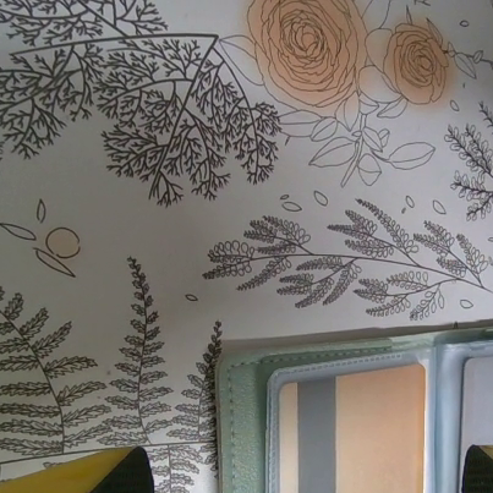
### What forward distance along the gripper's axis separates the fingertips from the tan-orange card at x=379, y=465?
1: 2 cm 2: 4 cm
2

### If the gripper were to line up with the green card holder at x=246, y=465, would it shift left or right?
1: left 2: right
1

### With respect to the gripper, is the tan-orange card at x=379, y=465 located on the left or on the right?
1: left 2: right
2

### gripper pushed 4 cm where it points... still short of the green card holder at x=246, y=465?
1: No 2: Yes
1

